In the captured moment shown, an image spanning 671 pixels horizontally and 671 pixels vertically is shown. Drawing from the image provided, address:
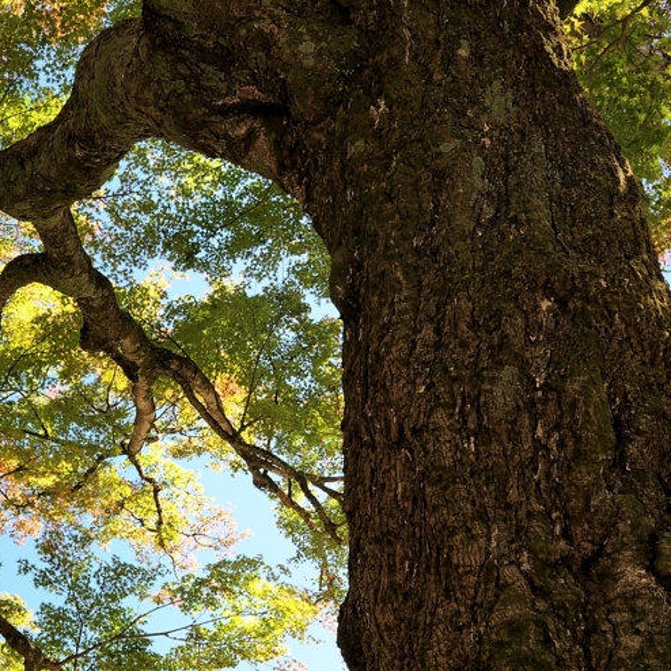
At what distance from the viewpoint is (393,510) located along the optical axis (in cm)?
194

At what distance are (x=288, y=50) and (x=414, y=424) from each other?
4.07 ft

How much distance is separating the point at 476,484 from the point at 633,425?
0.37 meters

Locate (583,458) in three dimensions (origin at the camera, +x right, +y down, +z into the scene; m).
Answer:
(0.49, 0.25, 1.89)

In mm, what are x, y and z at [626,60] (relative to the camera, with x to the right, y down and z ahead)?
(1625, -1522, 5815)

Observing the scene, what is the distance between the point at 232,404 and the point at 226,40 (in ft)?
16.7

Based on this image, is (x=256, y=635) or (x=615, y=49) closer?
(x=615, y=49)

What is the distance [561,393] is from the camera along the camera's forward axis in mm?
1970

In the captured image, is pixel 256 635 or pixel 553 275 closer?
pixel 553 275

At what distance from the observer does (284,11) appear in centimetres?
276

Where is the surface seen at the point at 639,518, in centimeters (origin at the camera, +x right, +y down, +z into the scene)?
(58, 36, 183)

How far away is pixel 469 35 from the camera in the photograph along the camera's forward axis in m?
2.60

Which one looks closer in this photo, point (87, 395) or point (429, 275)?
point (429, 275)

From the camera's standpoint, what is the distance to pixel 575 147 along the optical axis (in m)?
2.47

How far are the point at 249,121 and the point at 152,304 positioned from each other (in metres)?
4.26

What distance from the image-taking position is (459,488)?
1.86m

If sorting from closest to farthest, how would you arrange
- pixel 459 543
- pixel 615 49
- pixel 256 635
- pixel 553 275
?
pixel 459 543
pixel 553 275
pixel 615 49
pixel 256 635

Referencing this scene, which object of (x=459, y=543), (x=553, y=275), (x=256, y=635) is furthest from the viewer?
(x=256, y=635)

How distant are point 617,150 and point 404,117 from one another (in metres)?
0.57

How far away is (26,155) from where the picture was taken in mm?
3934

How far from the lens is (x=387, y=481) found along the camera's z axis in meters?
1.98

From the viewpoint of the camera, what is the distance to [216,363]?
6.83m

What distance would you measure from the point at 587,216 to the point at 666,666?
1.09 m
